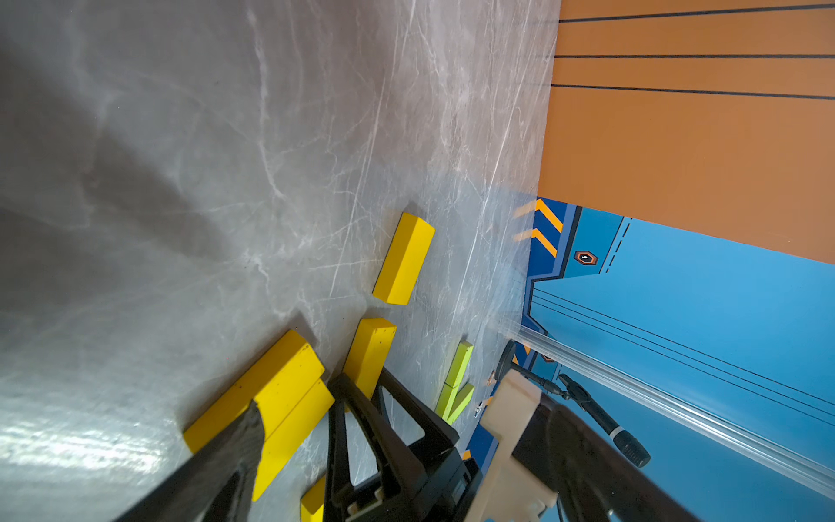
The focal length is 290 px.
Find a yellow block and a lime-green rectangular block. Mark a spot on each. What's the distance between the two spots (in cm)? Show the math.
Yellow block: at (413, 236), depth ≈ 20.4 cm
Lime-green rectangular block: at (465, 349), depth ≈ 42.4 cm
Difference in the image plane ≈ 16.0 cm
Depth difference = 42.4 − 20.4 = 22.0 cm
Straight-line distance = √(difference in the image plane² + depth difference²) = √(16.0² + 22.0²) = 27.2 cm
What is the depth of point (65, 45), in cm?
7.1
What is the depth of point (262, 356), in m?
0.15
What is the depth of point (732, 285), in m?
0.49
